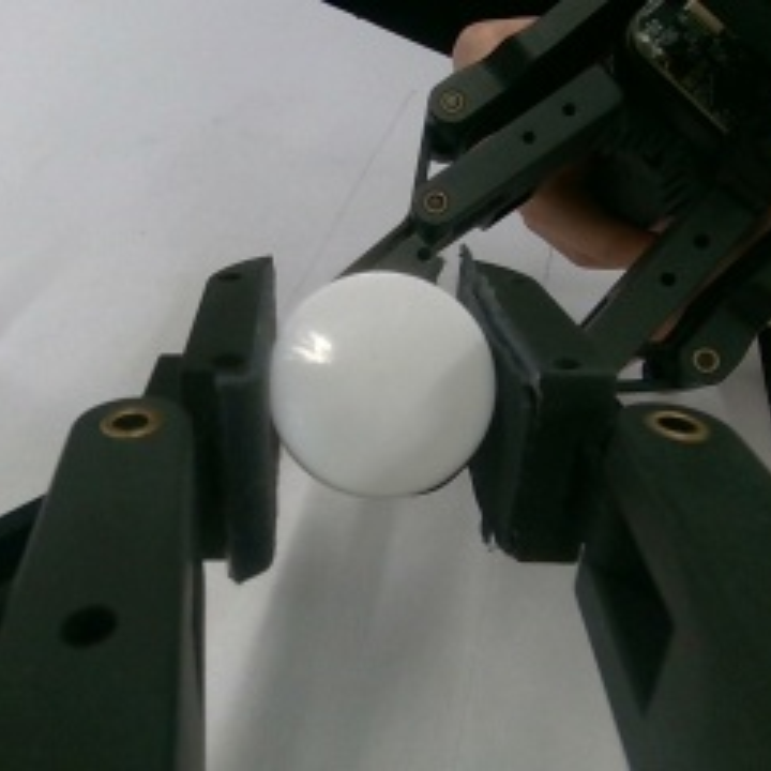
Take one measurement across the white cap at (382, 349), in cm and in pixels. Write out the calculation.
Real span ≈ 3.0 cm
Edge pixels: (382, 271), (382, 496)
Apparent span = 496 − 271 = 225 px
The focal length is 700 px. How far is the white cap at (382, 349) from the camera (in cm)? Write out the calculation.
Depth = focal length × real span ÷ apparent span = 700 × 3.0 ÷ 225 = 9.3 cm
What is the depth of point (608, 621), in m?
0.077
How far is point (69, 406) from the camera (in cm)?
20.3
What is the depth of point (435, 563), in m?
0.205
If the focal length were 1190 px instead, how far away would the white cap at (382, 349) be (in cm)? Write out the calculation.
Depth = focal length × real span ÷ apparent span = 1190 × 3.0 ÷ 225 = 15.9 cm
